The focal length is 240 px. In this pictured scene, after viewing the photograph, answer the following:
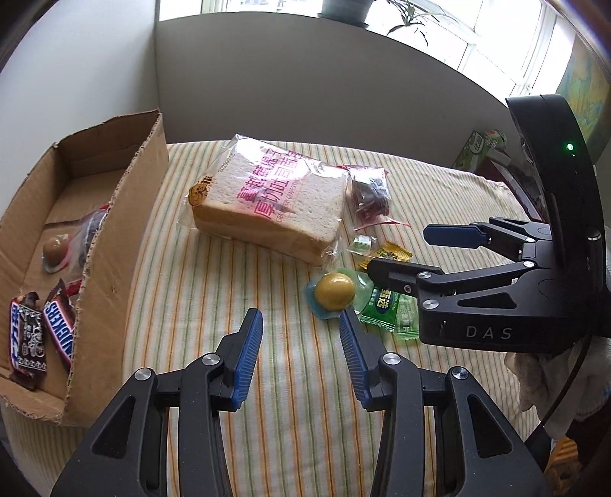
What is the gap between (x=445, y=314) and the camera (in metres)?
0.078

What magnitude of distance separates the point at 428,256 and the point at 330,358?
0.448ft

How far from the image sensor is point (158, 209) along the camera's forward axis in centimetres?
17.9

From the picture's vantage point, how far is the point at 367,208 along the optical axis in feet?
0.627

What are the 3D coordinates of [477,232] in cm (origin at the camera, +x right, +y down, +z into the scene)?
(13.3, -1.6, 14.0)

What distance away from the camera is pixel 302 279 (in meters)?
0.166

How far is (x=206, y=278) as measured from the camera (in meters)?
0.153

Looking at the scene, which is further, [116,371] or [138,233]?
[138,233]

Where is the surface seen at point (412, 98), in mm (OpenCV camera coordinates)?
(354, -495, 565)

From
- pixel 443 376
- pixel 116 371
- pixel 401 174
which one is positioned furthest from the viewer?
pixel 401 174

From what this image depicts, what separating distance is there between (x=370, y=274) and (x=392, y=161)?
0.213 metres

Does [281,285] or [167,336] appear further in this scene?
[281,285]

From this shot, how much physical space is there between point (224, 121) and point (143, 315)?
639mm

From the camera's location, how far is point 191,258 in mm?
159

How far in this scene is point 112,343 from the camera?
94 mm

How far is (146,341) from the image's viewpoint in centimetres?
11.8

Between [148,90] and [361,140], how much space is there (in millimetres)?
670
